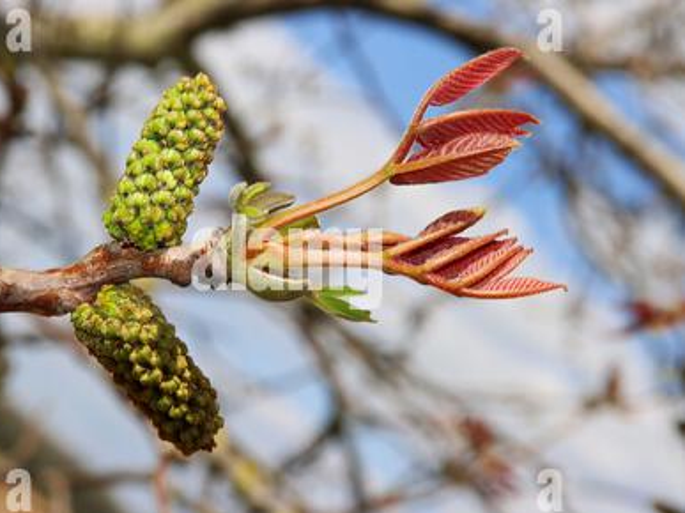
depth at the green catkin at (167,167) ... 277 mm
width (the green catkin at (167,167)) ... 13 mm
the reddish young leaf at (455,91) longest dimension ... 29 mm
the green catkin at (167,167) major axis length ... 32 mm
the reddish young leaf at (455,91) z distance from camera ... 277 mm
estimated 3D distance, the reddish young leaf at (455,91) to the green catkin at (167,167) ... 52 mm
